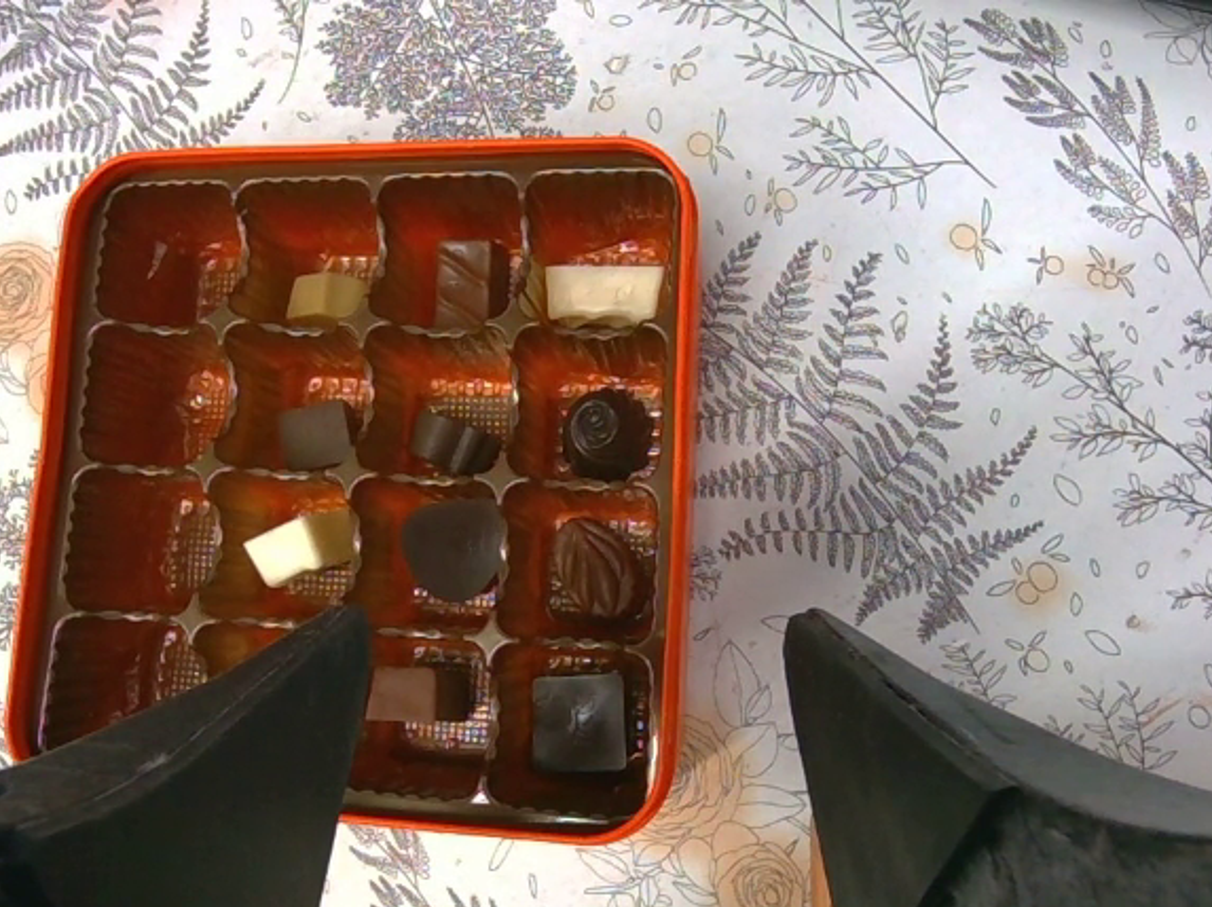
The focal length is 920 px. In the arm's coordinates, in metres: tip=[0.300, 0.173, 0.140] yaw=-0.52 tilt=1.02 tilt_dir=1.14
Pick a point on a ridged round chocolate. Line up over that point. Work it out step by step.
Ridged round chocolate: at (599, 569)
Going straight down, the gripper lands at: (633, 637)
Gap right in the image ≈ -0.013 m
Gap up in the image ≈ 0.020 m
Image right, in the arm's axes = (cos(yaw), sin(yaw)) = (cos(-0.52), sin(-0.52)) = (0.868, -0.497)
Image up, in the arm's axes = (-sin(yaw), cos(yaw)) = (0.497, 0.868)
Move = gap right × image right + gap up × image up = -0.013 × (0.868, -0.497) + 0.020 × (0.497, 0.868) = (-0.001, 0.024) m
Goal = tip + move = (0.300, 0.173) + (-0.001, 0.024) = (0.299, 0.197) m
Length of the move = √((-0.001)² + 0.024²) = 0.024 m
Lined up before moving (within 0.02 m)? 0.024 ≥ 0.02, so no
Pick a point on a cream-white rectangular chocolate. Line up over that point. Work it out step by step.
Cream-white rectangular chocolate: at (305, 544)
Going straight down, the gripper lands at: (633, 637)
Gap right in the image ≈ -0.097 m
Gap up in the image ≈ 0.028 m
Image right, in the arm's axes = (cos(yaw), sin(yaw)) = (cos(-0.52), sin(-0.52)) = (0.868, -0.497)
Image up, in the arm's axes = (-sin(yaw), cos(yaw)) = (0.497, 0.868)
Move = gap right × image right + gap up × image up = -0.097 × (0.868, -0.497) + 0.028 × (0.497, 0.868) = (-0.070, 0.073) m
Goal = tip + move = (0.300, 0.173) + (-0.070, 0.073) = (0.230, 0.246) m
Length of the move = √((-0.070)² + 0.073²) = 0.101 m
Lined up before moving (within 0.02 m)? 0.101 ≥ 0.02, so no
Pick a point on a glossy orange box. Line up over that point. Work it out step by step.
Glossy orange box: at (180, 360)
Going straight down, the gripper lands at: (633, 637)
Gap right in the image ≈ -0.147 m
Gap up in the image ≈ 0.090 m
Image right, in the arm's axes = (cos(yaw), sin(yaw)) = (cos(-0.52), sin(-0.52)) = (0.868, -0.497)
Image up, in the arm's axes = (-sin(yaw), cos(yaw)) = (0.497, 0.868)
Move = gap right × image right + gap up × image up = -0.147 × (0.868, -0.497) + 0.090 × (0.497, 0.868) = (-0.083, 0.151) m
Goal = tip + move = (0.300, 0.173) + (-0.083, 0.151) = (0.217, 0.324) m
Length of the move = √((-0.083)² + 0.151²) = 0.172 m
Lined up before moving (within 0.02 m)? 0.172 ≥ 0.02, so no
